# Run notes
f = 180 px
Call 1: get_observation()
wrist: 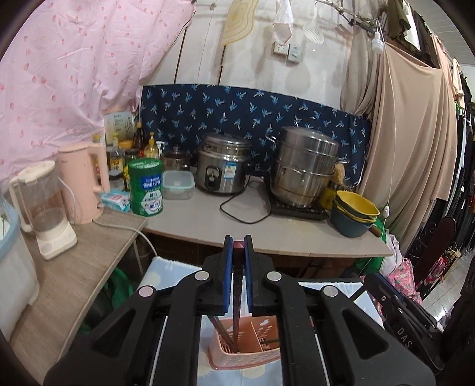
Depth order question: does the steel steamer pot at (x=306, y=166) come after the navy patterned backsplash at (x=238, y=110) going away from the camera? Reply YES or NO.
NO
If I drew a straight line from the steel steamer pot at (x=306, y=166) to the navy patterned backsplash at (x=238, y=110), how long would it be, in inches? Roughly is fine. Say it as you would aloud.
twenty inches
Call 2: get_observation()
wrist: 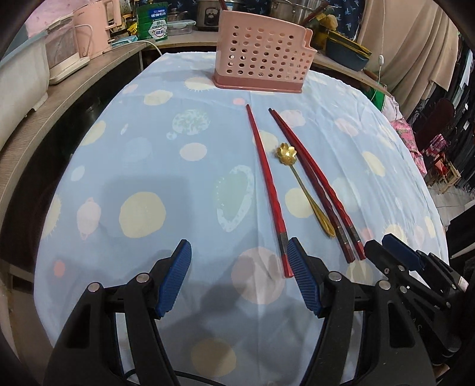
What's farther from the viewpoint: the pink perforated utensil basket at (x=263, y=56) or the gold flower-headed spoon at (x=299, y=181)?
the pink perforated utensil basket
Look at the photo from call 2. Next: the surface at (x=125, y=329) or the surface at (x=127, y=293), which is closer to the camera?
the surface at (x=127, y=293)
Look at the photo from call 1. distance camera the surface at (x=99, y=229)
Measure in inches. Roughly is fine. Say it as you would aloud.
seventeen inches
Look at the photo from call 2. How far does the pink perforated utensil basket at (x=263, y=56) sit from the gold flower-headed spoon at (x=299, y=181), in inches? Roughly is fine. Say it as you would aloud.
nine inches
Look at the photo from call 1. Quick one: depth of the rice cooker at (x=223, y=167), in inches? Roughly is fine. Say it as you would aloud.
thirty inches
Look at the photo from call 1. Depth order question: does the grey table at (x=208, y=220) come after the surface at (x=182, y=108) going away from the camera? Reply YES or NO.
NO
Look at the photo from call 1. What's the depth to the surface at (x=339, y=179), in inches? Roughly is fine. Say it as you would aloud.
thirty-three inches
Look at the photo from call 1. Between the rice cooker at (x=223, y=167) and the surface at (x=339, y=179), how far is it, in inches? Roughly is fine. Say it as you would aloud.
twenty-three inches
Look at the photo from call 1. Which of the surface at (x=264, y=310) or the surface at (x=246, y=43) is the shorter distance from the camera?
the surface at (x=264, y=310)
